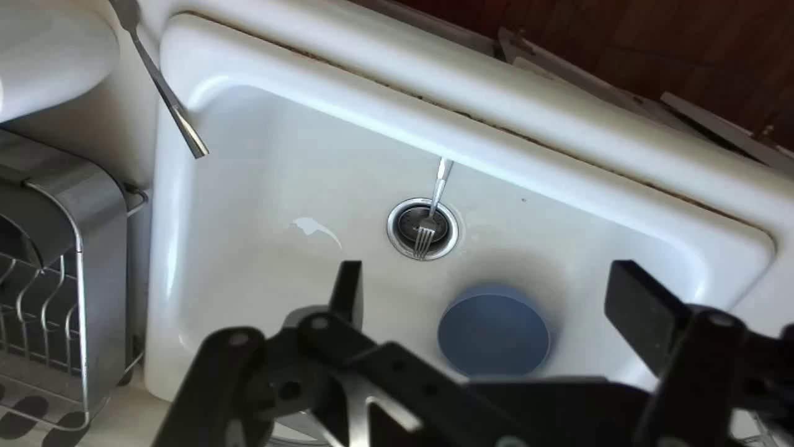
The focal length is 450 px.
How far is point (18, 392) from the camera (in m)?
0.601
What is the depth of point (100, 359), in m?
0.551
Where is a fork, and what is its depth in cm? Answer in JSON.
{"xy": [167, 94], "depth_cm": 45.1}
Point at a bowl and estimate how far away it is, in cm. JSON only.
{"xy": [494, 335], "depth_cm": 74.3}
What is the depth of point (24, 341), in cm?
59.1
